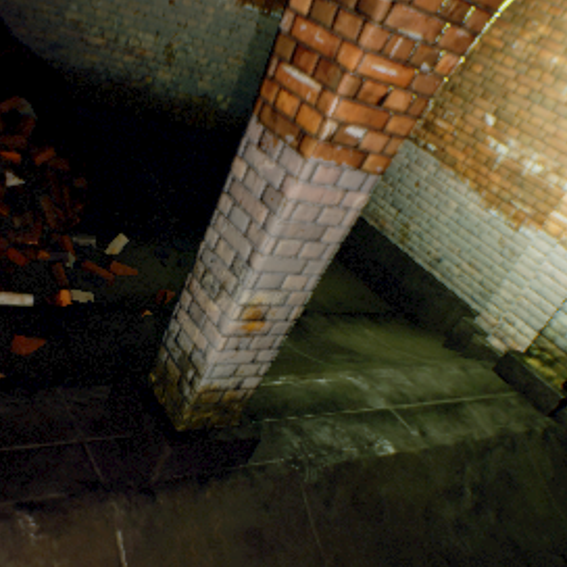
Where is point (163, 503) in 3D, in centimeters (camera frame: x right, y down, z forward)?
(-62, 113, 330)

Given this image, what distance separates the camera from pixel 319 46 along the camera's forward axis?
2719 millimetres

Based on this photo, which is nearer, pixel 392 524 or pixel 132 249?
pixel 392 524

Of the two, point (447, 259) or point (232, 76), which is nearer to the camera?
point (447, 259)

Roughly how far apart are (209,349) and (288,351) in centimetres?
254

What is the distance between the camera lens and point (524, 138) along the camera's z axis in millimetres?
7128

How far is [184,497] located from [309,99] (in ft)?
6.74

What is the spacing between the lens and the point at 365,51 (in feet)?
8.43

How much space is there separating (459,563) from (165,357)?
2.41 meters

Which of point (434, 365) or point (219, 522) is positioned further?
point (434, 365)

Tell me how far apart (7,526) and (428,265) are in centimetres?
594

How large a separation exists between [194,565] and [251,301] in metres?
1.38

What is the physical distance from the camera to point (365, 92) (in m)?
2.71

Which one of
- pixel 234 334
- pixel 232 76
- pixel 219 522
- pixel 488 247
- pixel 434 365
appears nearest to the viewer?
pixel 234 334

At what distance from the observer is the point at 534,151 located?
23.1 ft

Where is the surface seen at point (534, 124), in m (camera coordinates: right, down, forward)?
(2.38, -1.54, 7.06)

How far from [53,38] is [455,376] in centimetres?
520

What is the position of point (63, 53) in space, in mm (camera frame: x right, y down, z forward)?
(-2382, -2457, 6965)

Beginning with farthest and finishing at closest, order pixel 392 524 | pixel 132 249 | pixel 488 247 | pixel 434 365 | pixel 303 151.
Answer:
pixel 488 247, pixel 132 249, pixel 434 365, pixel 392 524, pixel 303 151

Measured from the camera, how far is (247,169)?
3.06m

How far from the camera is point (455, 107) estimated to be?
770 cm

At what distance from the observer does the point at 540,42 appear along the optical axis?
7060mm

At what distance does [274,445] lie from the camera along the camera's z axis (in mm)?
4086
